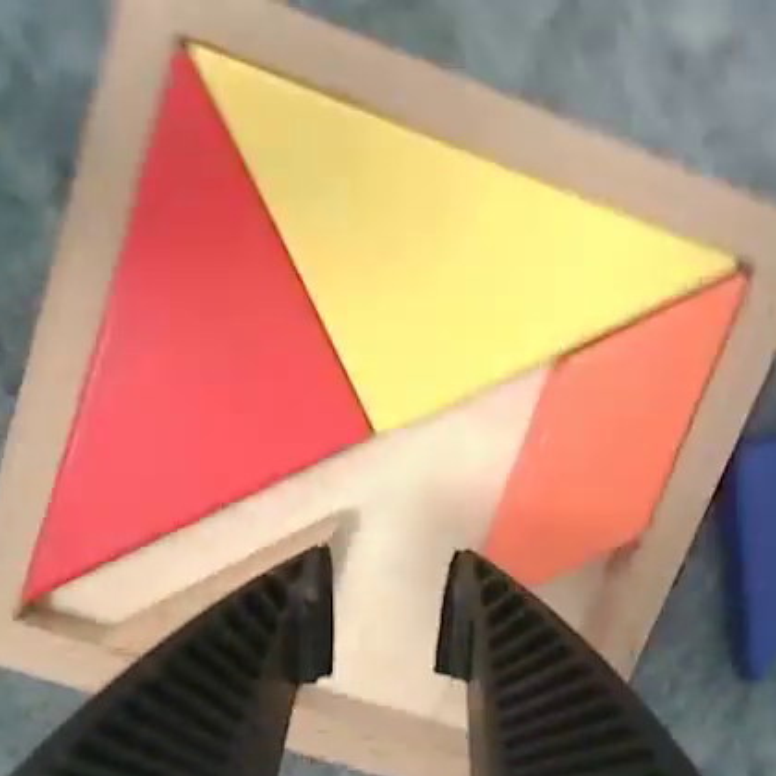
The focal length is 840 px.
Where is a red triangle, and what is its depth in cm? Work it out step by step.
Pixel: (218, 392)
Endpoints: (102, 325), (353, 396)
Span in pixels = √((353 - 102)² + (396 - 325)²) = 261 px
Real span ≈ 4.4 cm
Depth = focal length · real span / span in pixels = 840 · 4.4 / 261 = 14.2 cm
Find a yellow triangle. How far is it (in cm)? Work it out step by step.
Pixel: (453, 272)
Endpoints: (364, 407), (465, 152)
Span in pixels = √((465 - 364)² + (407 - 152)²) = 274 px
Real span ≈ 4.5 cm
Depth = focal length · real span / span in pixels = 840 · 4.5 / 274 = 13.8 cm
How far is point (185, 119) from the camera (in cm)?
13.5
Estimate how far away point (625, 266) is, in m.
0.144
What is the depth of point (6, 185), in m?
0.144
